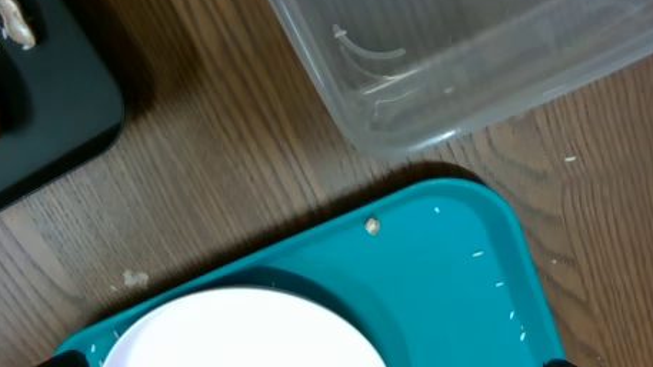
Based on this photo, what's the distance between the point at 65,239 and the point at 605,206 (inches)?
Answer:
12.6
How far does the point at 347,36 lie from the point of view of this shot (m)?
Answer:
0.243
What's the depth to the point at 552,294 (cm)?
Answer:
29.3
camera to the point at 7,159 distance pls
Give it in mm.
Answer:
249
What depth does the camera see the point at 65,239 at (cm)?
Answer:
26.4
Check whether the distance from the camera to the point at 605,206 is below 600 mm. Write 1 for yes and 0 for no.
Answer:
1
